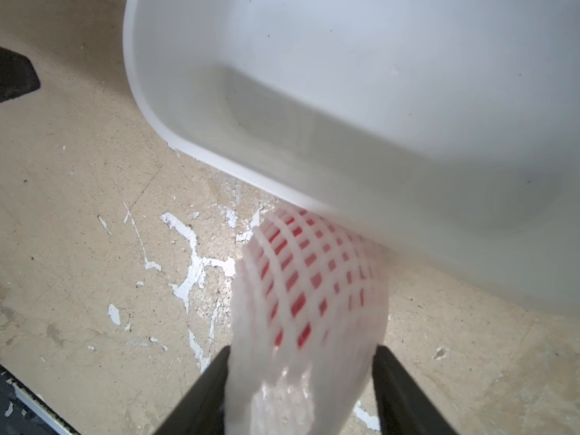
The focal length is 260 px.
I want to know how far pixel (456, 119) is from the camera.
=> 14.6 cm.
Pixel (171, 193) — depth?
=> 20.6 cm.
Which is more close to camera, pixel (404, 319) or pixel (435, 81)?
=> Pixel (435, 81).
